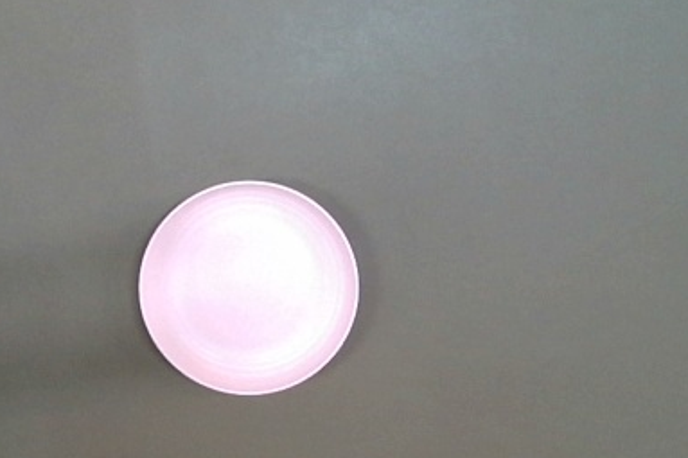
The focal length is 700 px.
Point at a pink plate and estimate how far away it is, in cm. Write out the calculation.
Position in the image: (248, 288)
Edge pixels: (139, 289), (358, 289)
Size in pixels = 358 - 139 = 219 px
Physical size ~ 19.7 cm
Depth = focal length * physical size / size in pixels = 700 * 19.7 / 219 = 63.0 cm
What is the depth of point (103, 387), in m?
0.664
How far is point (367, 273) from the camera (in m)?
0.645
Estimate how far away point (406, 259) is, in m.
0.643
